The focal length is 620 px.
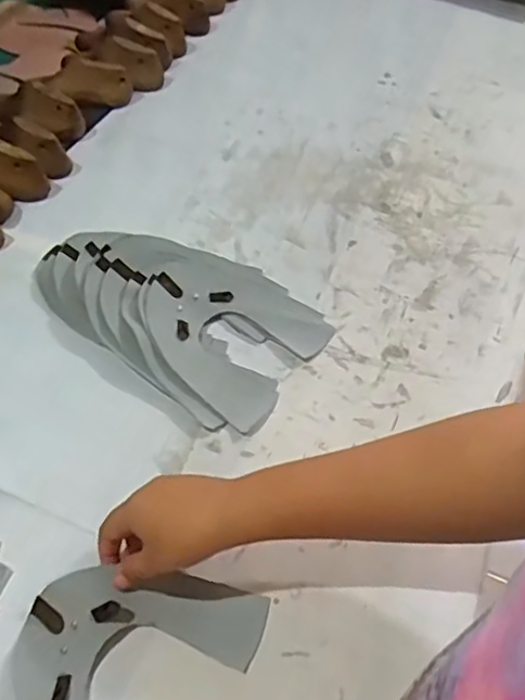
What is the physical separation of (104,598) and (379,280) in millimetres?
392

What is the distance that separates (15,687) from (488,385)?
0.443 m

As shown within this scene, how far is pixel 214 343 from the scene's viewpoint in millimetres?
601

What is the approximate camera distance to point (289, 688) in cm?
44.1

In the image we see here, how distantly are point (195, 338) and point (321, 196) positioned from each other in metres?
0.253

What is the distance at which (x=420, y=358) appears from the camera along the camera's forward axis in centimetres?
59.2

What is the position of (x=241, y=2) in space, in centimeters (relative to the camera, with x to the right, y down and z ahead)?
(-3.4, -57.1, 100.3)

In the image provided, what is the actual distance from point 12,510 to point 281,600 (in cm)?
22.5

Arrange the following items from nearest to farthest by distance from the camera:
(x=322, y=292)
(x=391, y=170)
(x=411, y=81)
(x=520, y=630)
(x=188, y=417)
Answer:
(x=520, y=630), (x=188, y=417), (x=322, y=292), (x=391, y=170), (x=411, y=81)

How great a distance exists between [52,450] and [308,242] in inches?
13.14

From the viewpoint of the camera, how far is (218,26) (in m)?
0.949

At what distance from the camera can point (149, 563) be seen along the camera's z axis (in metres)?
0.435

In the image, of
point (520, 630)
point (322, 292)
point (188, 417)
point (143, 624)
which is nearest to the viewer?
point (520, 630)

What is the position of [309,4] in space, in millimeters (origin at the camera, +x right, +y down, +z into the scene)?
(76, -552, 968)

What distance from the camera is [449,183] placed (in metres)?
0.734

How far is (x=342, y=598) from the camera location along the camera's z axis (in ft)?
1.552

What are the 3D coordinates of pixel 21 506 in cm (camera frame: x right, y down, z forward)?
(-19.2, 12.4, 52.0)

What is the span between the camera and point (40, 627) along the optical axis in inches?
18.37

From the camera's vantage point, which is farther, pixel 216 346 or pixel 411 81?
pixel 411 81

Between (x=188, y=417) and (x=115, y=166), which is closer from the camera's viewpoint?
(x=188, y=417)

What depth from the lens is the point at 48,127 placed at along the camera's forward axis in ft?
2.452

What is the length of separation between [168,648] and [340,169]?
0.549m
